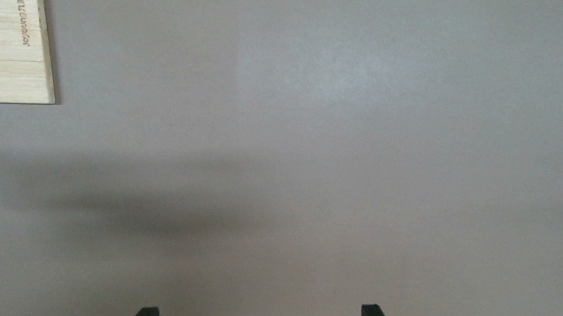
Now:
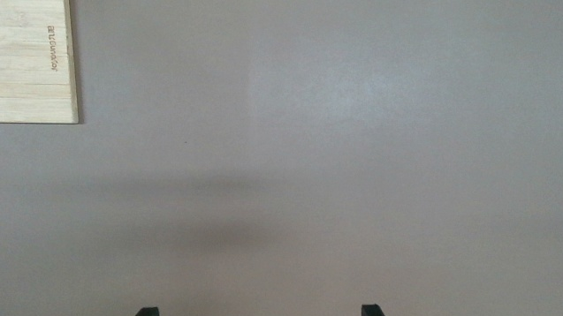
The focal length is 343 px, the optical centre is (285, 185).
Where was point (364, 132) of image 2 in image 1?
[358, 116]
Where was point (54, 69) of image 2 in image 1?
[26, 44]
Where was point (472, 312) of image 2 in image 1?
[462, 298]
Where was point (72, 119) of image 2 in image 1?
[47, 99]
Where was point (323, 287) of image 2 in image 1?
[313, 274]
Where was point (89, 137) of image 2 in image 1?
[68, 118]
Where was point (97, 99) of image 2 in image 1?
[75, 78]
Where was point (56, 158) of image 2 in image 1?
[32, 141]
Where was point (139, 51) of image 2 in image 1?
[119, 26]
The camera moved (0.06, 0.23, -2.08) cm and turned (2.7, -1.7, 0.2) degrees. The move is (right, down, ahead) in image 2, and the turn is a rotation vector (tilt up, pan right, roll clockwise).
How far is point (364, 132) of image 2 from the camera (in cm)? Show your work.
Match in image 1: (358, 116)
Lens distortion: small
Without the rotation = (358, 116) rotated by (-2.7, 1.7, -0.2) degrees = (368, 132)
Disparity in x = 368 - 364 = 4 px, too small to triangulate
Depth by eye ≈ 58.8 cm
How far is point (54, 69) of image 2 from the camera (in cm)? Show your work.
Match in image 1: (26, 44)
Lens distortion: small
Without the rotation = (26, 44) rotated by (-2.7, 1.7, -0.2) degrees = (46, 66)
Disparity in x = 46 - 54 = -8 px, too small to triangulate
Depth by eye ≈ 56.0 cm
